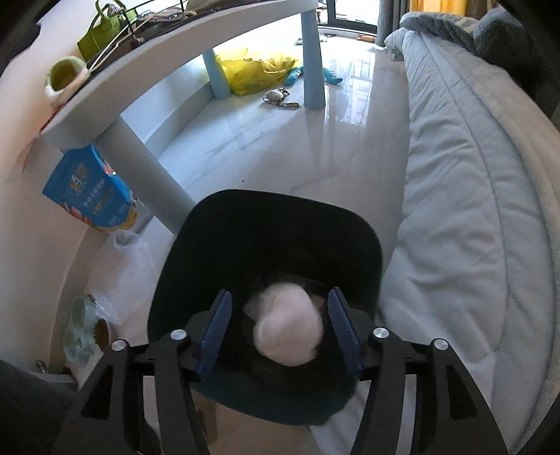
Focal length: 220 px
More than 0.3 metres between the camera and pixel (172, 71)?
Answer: nope
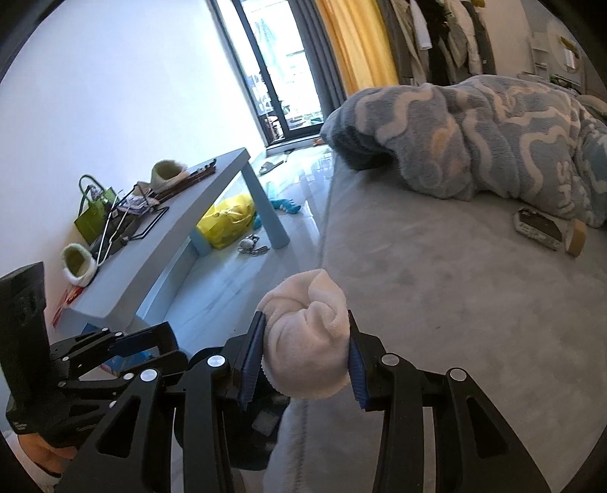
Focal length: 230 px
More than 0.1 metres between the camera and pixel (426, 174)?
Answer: yep
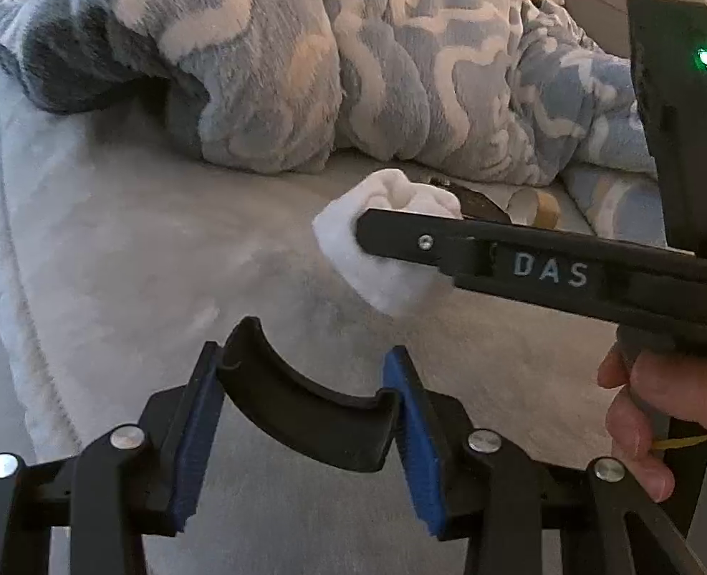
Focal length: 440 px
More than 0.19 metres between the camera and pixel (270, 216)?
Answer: yep
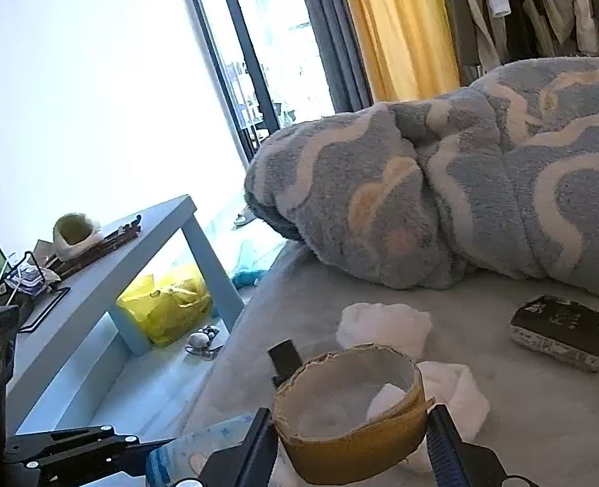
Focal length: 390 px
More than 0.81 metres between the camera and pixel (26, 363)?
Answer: nope
